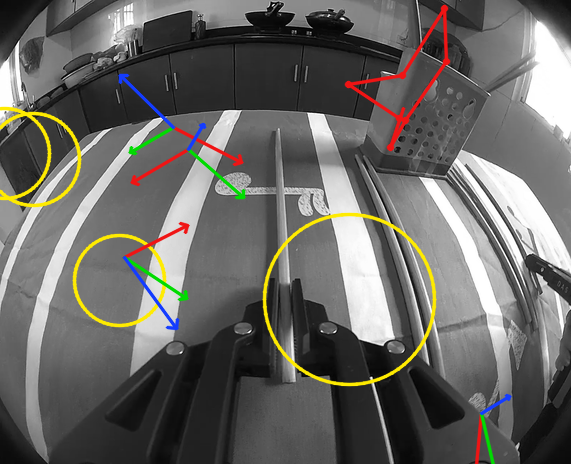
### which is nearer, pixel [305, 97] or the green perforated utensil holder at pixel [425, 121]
the green perforated utensil holder at pixel [425, 121]

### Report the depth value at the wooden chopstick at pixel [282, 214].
15.7 cm

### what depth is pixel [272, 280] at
11.8 cm

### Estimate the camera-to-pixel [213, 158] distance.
20.9 cm

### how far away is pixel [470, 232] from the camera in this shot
17.2 cm

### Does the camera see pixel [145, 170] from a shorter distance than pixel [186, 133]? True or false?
true

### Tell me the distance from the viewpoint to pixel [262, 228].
15.6 cm

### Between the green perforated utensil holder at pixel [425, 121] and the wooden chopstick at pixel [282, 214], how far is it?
17.4 cm

